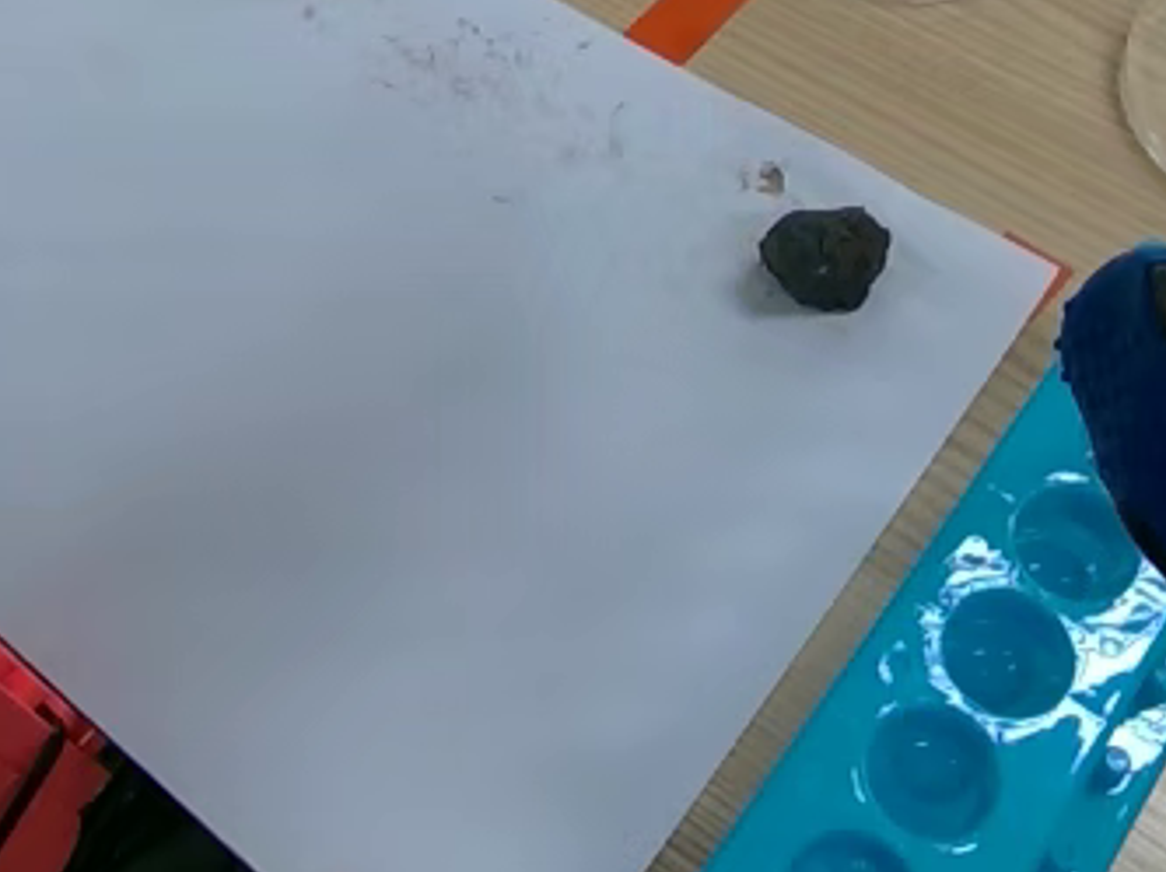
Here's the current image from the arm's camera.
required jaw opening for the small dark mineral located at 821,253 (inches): 1.2
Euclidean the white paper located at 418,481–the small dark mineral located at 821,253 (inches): 4.1
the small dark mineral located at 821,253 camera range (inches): 12.5
